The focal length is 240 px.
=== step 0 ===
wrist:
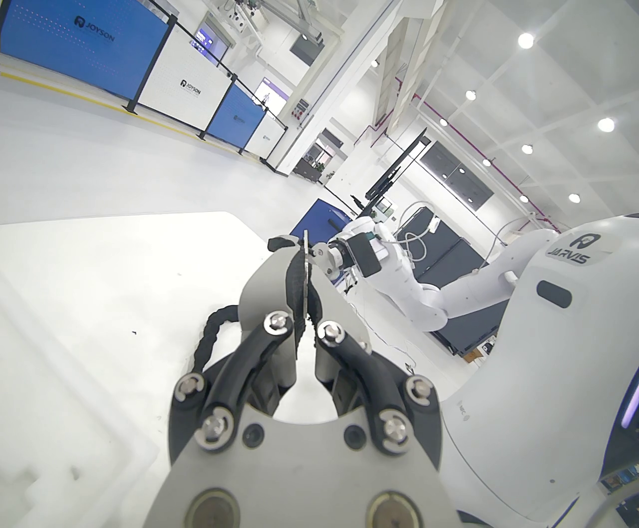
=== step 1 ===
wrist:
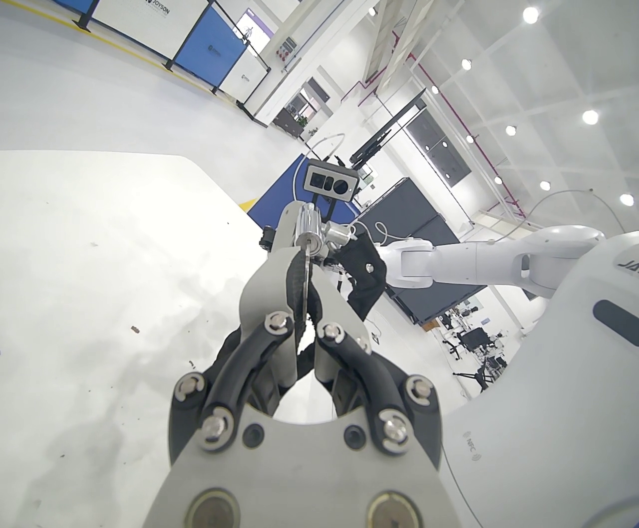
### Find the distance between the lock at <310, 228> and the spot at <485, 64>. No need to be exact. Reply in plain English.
About 6.3 m.

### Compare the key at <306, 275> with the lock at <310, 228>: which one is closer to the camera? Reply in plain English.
The key is in front.

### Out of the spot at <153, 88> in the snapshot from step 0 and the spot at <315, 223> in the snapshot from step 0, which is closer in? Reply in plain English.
Pretty sure it's the spot at <315, 223> in the snapshot from step 0.

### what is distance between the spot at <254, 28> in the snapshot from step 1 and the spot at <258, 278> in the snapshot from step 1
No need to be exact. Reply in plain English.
Looks like 6.5 m.

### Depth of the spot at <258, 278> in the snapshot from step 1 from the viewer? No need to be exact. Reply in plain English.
The camera is 0.1 m from the spot at <258, 278> in the snapshot from step 1.

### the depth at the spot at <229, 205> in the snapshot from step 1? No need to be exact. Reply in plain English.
0.7 m.

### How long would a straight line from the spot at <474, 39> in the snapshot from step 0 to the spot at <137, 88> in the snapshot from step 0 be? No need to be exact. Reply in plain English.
About 5.2 m.

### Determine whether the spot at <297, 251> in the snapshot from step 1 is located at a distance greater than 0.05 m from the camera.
Yes.

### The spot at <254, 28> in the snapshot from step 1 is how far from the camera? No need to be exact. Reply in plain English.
Close to 4.5 m.

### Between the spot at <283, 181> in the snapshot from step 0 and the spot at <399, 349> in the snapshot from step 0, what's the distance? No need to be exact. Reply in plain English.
That's roughly 4.5 m.

